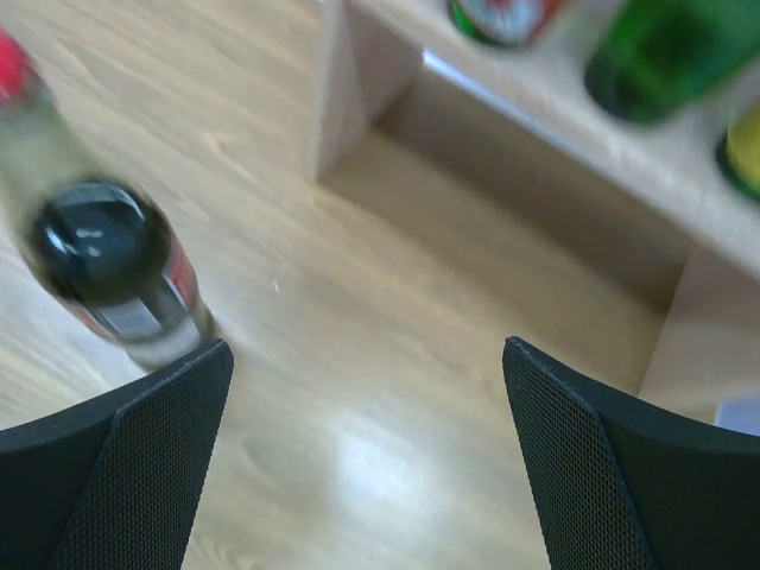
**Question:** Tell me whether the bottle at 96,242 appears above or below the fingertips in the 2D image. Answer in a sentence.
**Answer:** In the 2D image, the bottle at 96,242 is above the fingertips.

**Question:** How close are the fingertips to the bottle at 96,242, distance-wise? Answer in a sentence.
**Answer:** The fingertips are 0.122 m from the bottle at 96,242.

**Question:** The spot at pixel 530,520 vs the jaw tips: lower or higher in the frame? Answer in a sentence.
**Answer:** The spot at pixel 530,520 is lower in the frame.

